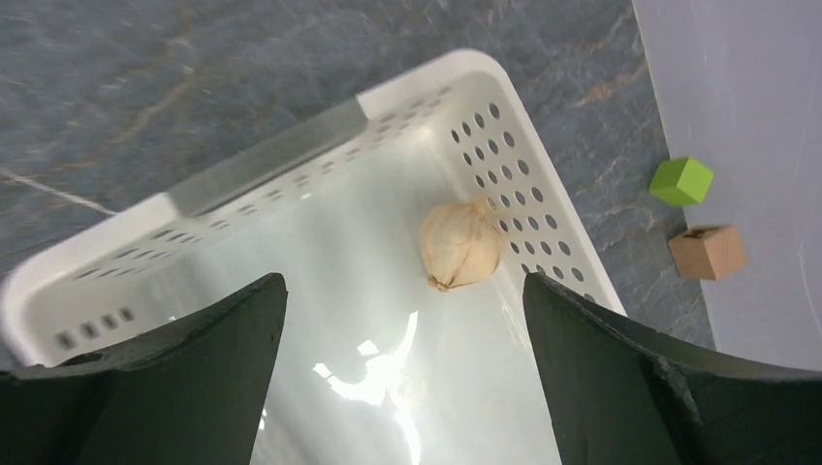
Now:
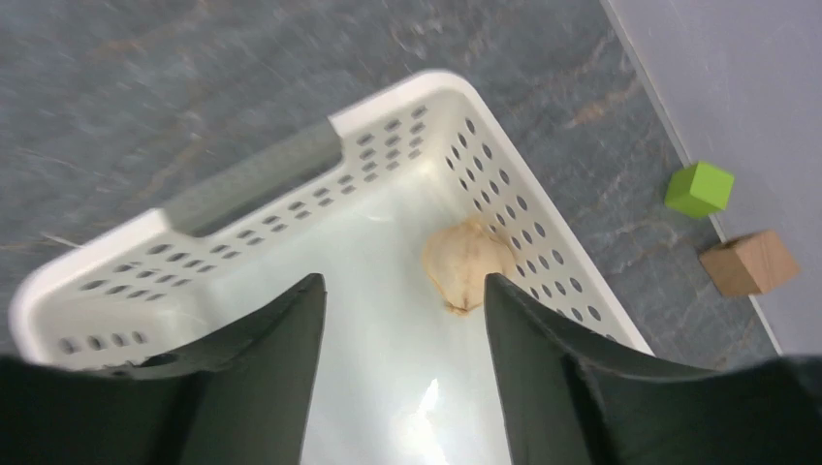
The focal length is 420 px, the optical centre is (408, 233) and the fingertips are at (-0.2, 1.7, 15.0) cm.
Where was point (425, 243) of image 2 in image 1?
[423, 215]
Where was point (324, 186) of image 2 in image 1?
[331, 159]
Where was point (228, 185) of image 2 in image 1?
[242, 168]
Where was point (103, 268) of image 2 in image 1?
[100, 260]
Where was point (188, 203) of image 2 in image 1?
[198, 188]
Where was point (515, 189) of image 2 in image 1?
[532, 180]
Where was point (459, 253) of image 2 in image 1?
[463, 233]
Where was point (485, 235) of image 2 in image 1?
[487, 218]
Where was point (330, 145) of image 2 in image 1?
[353, 126]
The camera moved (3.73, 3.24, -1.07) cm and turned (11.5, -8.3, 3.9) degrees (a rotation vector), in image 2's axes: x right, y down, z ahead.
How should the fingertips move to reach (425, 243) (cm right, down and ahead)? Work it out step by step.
Match in image 1: (423, 215)
Lens distortion: small
Corrected for the turn = (423, 215) rotated by (-11.5, 8.3, -3.9) degrees = (487, 297)
Disparity in x = 487 - 425 = 62 px
Pixels from centre = 487 - 408 = 79 px
Depth = (focal length * move right - pixels from centre * move ahead) / disparity = (420 * 3.73 - 79 * (-1.07)) / 62 = (1566.6 - (-84.53)) / 62 = 1651.13 / 62 = 26.6 cm
Right of the camera = (x - centre x) * depth / focal length = (425 - 408) * 26.6 / 420 = 1.1 cm
Down from the camera = (y - centre y) * depth / focal length = (243 - 233) * 26.6 / 420 = 0.6 cm
From the fingertips = (right, down, depth) - fingertips = (1.1, 0.6, 26.6) - (-0.2, 1.7, 15.0) = (1.3, -1.1, 11.6) cm
Between the fingers? no
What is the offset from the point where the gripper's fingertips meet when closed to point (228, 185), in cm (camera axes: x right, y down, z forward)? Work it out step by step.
Match in image 1: (242, 168)
Lens distortion: small
Corrected for the turn = (242, 168) rotated by (-11.5, 8.3, -3.9) degrees = (309, 263)
Disparity in x = 309 - 228 = 81 px
Pixels from centre = 309 - 408 = -99 px
Depth = (focal length * move right - pixels from centre * move ahead) / disparity = (420 * 3.73 - (-99) * (-1.07)) / 81 = (1566.6 - 105.93) / 81 = 1460.67 / 81 = 18.0 cm
Right of the camera = (x - centre x) * depth / focal length = (228 - 408) * 18.0 / 420 = -7.7 cm
Down from the camera = (y - centre y) * depth / focal length = (185 - 233) * 18.0 / 420 = -2.1 cm
From the fingertips = (right, down, depth) - fingertips = (-7.7, -2.1, 18.0) - (-0.2, 1.7, 15.0) = (-7.5, -3.8, 3.0) cm
Between the fingers? no
